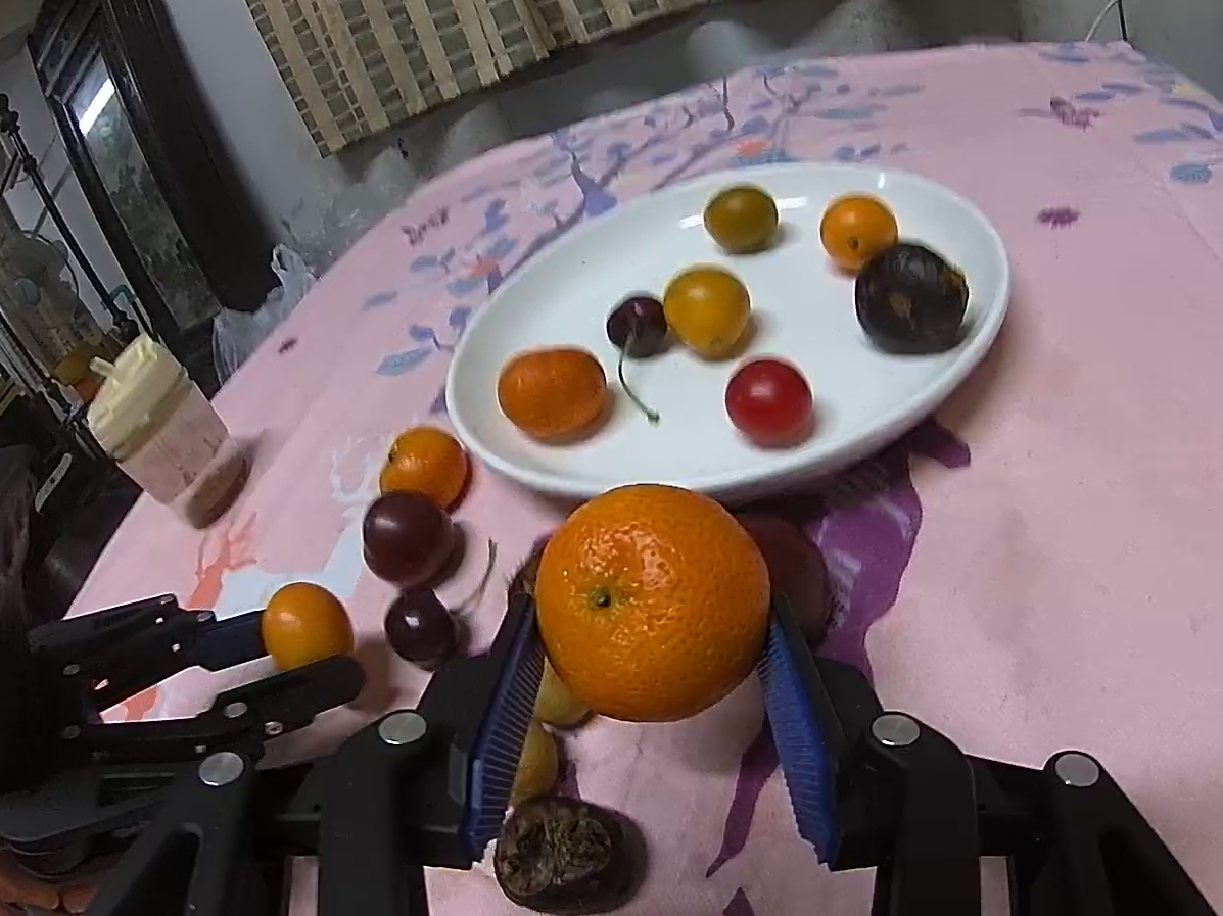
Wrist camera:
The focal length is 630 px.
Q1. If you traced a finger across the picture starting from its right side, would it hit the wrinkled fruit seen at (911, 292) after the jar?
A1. no

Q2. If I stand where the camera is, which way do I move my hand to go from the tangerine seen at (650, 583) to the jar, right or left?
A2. left

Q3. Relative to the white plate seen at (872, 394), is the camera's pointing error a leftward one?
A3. yes

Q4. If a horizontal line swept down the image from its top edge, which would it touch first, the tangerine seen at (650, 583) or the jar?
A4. the jar

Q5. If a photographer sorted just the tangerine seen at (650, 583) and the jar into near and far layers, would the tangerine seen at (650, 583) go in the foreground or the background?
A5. the foreground

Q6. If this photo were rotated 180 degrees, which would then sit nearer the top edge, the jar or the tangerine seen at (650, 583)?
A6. the tangerine

